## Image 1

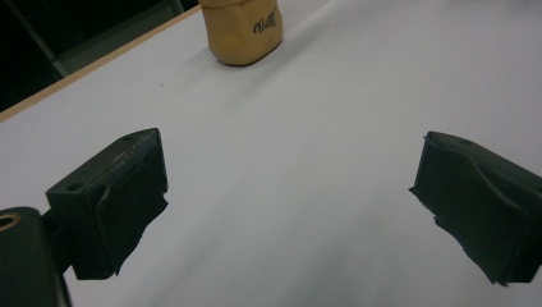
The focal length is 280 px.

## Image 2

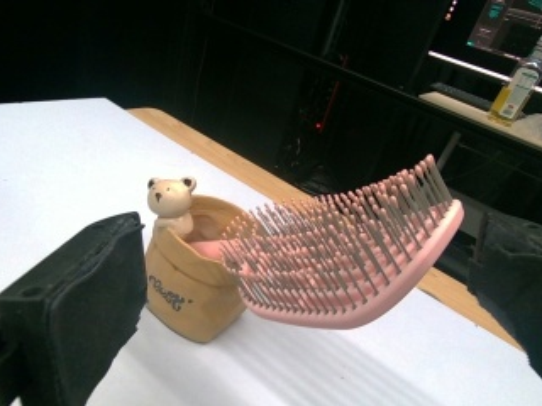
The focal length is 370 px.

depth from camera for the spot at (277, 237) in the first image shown Looks like 5.9 inches.
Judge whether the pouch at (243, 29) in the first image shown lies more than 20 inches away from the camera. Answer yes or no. No
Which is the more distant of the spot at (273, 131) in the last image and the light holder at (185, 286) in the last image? The spot at (273, 131) in the last image is deeper.
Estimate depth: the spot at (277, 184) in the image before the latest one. It's about 6.9 inches away.
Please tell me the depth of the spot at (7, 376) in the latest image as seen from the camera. Maybe 2.2 inches.
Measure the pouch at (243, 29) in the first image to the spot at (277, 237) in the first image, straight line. 8.0 inches or so.
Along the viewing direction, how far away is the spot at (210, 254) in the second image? Estimated at 9.5 inches.
